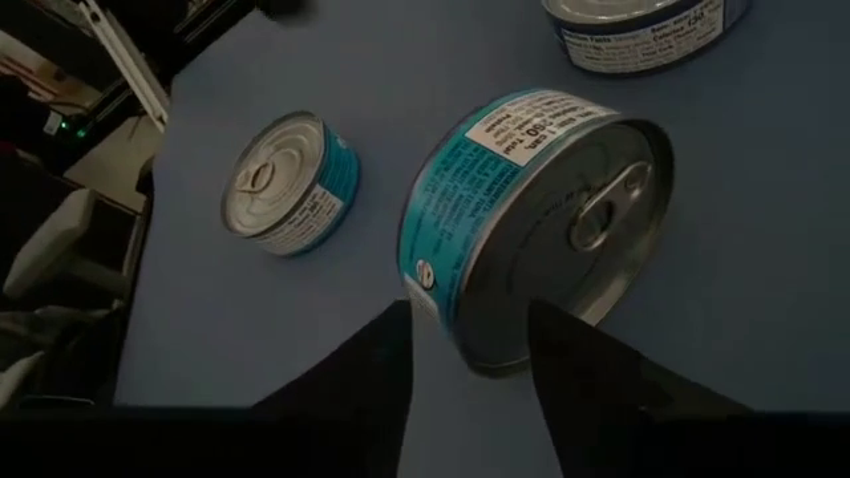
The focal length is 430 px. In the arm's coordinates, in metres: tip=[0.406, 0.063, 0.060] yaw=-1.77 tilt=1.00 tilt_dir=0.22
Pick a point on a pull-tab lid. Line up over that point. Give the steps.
Pull-tab lid: at (558, 287)
Going straight down, the gripper lands at: (469, 314)
Offset right in the image ≈ 0.017 m
Offset up in the image ≈ 0.014 m
Image right, in the arm's axes = (cos(yaw), sin(yaw)) = (cos(-1.77), sin(-1.77)) = (-0.198, -0.980)
Image up, in the arm's axes = (-sin(yaw), cos(yaw)) = (0.980, -0.198)
Move = offset right · image right + offset up · image up = 0.017 · (-0.198, -0.980) + 0.014 · (0.980, -0.198) = (0.010, -0.019) m
Target = tip + move = (0.406, 0.063) + (0.010, -0.019) = (0.416, 0.044) m
Length of the move = √(0.010² + (-0.019)²) = 0.021 m
Already lined up (within 0.02 m)? 0.021 ≥ 0.02, so no
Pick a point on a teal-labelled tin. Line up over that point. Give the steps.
Teal-labelled tin: at (545, 227)
Going straight down, the gripper lands at: (469, 314)
Offset right in the image ≈ 0.022 m
Offset up in the image ≈ 0.020 m
Image right, in the arm's axes = (cos(yaw), sin(yaw)) = (cos(-1.77), sin(-1.77)) = (-0.198, -0.980)
Image up, in the arm's axes = (-sin(yaw), cos(yaw)) = (0.980, -0.198)
Move = offset right · image right + offset up · image up = 0.022 · (-0.198, -0.980) + 0.020 · (0.980, -0.198) = (0.015, -0.026) m
Target = tip + move = (0.406, 0.063) + (0.015, -0.026) = (0.421, 0.037) m
Length of the move = √(0.015² + (-0.026)²) = 0.030 m
Already lined up (within 0.02 m)? 0.030 ≥ 0.02, so no
